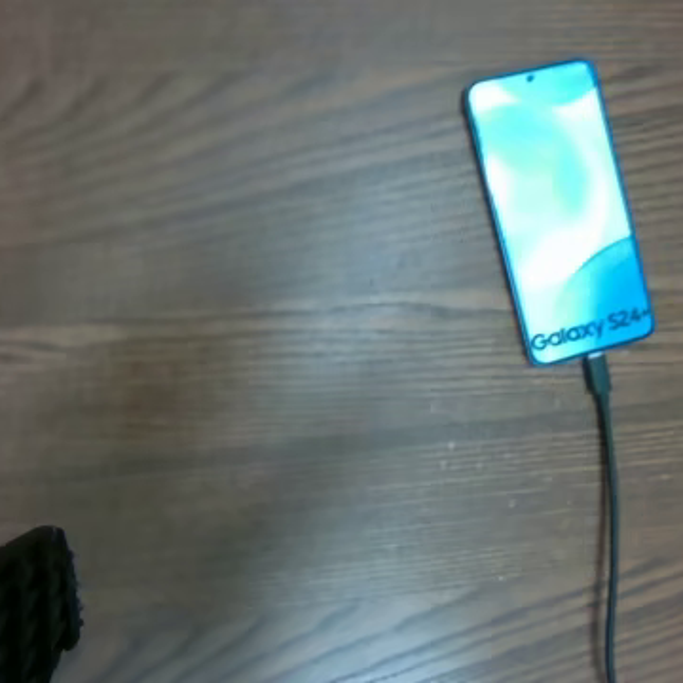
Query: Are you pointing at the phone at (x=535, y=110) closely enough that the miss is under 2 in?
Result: No.
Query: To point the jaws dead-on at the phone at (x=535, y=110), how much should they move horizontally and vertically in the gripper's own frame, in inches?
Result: right by 3.5, then up by 1.5
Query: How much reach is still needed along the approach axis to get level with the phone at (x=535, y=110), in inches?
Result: 11.1
